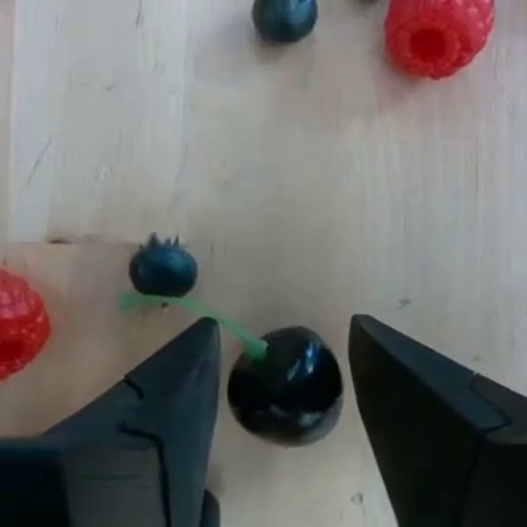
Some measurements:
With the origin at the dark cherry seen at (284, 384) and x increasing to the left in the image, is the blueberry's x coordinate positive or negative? positive
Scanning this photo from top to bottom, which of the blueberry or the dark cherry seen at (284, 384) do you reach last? the dark cherry
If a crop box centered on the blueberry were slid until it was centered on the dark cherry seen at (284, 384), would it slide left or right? right
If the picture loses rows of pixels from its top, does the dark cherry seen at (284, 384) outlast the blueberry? yes
